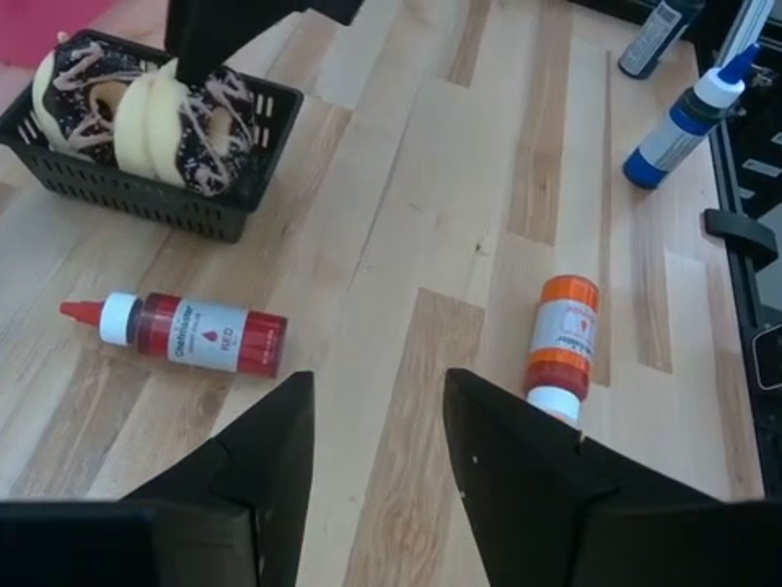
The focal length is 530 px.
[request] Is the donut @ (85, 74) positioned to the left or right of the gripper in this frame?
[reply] I'd say left.
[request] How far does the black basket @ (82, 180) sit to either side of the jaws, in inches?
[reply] It comes to 6.3in left.
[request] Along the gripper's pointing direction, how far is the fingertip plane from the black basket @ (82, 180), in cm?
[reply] 21.7cm along the approach axis.
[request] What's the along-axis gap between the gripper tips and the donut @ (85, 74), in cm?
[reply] Around 24.0cm to go.
